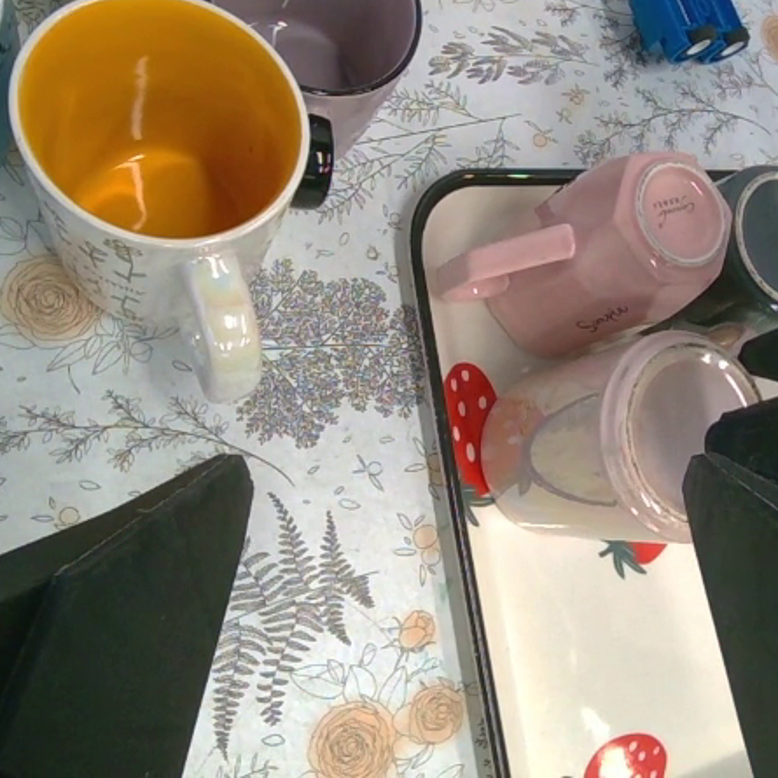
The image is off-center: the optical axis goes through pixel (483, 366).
**With the camera at the origin and axes x right, y down, z forward, what are the coordinates of the handle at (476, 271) in centimetres?**
(-0.3, -4.2, 33.6)

**Please report the offset of the pink mug from the fingertips as a signed x, y, z triple in centimetres along the camera axes x right, y down, z forward.**
(5.0, -5.8, 17.3)

